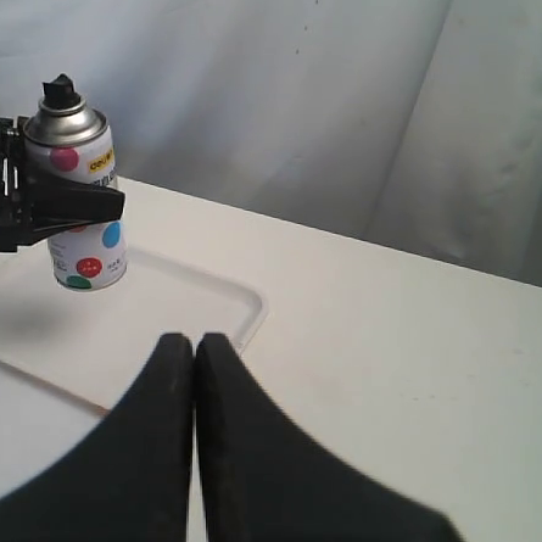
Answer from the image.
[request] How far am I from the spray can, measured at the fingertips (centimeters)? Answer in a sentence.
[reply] The distance from the fingertips to the spray can is 28.0 cm.
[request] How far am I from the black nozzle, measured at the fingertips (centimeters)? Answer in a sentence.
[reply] The distance from the fingertips to the black nozzle is 29.1 cm.
